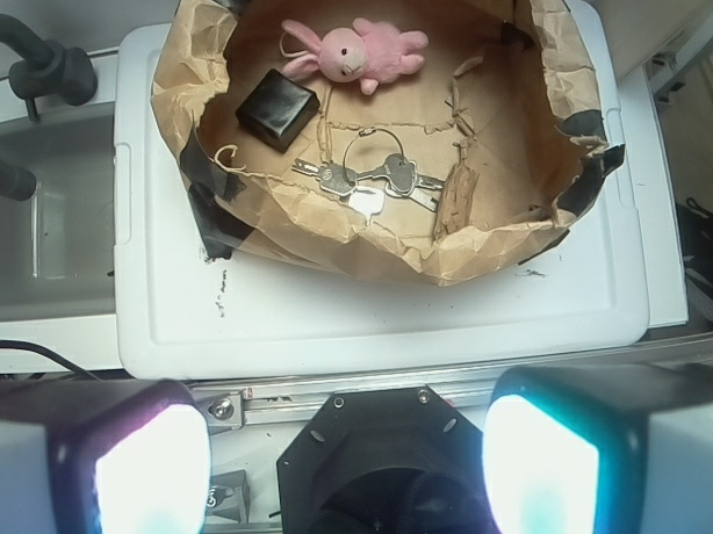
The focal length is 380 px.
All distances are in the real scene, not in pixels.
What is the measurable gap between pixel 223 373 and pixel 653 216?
35.8 cm

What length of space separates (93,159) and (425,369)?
0.31 metres

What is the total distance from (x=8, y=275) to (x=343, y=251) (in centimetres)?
29.8

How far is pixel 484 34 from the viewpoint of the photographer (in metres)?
0.30

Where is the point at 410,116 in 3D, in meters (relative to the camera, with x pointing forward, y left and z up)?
(0.301, -0.043, 0.118)

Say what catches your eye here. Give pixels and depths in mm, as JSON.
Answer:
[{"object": "black box", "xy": [278, 107], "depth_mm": 274}, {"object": "white lid", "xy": [365, 315], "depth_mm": 285}]

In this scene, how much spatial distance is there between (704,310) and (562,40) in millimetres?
251

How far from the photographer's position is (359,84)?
290 millimetres

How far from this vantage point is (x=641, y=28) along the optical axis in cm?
27.1

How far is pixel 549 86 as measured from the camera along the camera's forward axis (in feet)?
0.68

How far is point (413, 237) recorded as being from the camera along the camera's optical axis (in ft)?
0.95

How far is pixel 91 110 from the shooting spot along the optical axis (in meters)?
0.29

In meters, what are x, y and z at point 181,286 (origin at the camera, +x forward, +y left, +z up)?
(0.282, 0.132, -0.015)

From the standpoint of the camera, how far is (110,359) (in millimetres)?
278

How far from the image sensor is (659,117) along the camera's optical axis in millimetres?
307
